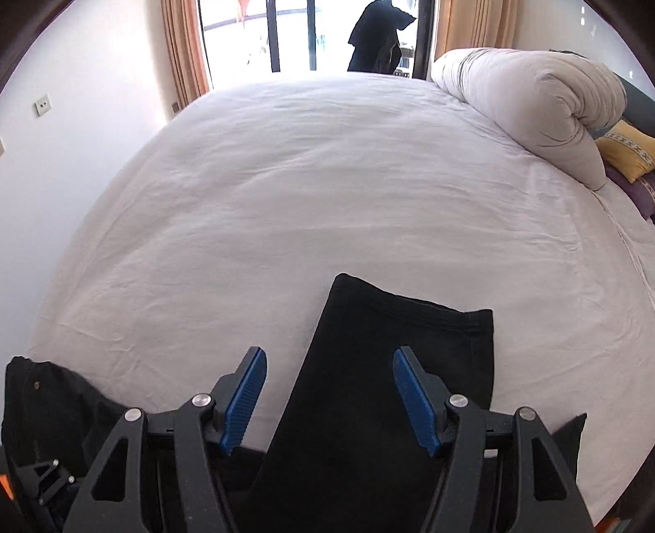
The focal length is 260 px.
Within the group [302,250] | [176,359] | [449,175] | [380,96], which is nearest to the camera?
[176,359]

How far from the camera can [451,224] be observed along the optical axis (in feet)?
1.027

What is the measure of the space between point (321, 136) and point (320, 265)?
0.322 m

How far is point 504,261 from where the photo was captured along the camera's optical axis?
0.279 metres

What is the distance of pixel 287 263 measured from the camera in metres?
0.260

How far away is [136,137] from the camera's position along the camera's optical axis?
3.972ft

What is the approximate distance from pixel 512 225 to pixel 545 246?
7.1 centimetres

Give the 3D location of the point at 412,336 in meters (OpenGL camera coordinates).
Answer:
(0.075, -0.061, -0.210)

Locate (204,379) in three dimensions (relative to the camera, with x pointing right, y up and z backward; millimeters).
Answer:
(-104, -93, -180)

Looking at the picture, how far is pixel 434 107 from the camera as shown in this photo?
669mm

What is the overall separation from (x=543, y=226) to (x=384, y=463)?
0.453 metres

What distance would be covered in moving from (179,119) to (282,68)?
2.350 metres

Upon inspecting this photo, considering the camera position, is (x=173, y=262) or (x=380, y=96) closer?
(x=173, y=262)

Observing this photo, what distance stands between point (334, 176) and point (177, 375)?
0.327m

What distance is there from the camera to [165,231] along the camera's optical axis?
284 millimetres

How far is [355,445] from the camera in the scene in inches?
6.03

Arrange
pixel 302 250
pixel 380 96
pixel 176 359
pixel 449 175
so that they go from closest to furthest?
pixel 176 359 < pixel 302 250 < pixel 449 175 < pixel 380 96

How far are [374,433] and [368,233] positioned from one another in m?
0.210

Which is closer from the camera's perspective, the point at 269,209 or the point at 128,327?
the point at 128,327

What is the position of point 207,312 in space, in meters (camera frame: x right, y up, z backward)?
(-0.115, -0.042, -0.220)

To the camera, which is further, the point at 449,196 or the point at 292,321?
the point at 449,196

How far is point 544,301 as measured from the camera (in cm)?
24.3

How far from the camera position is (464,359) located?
0.189 metres
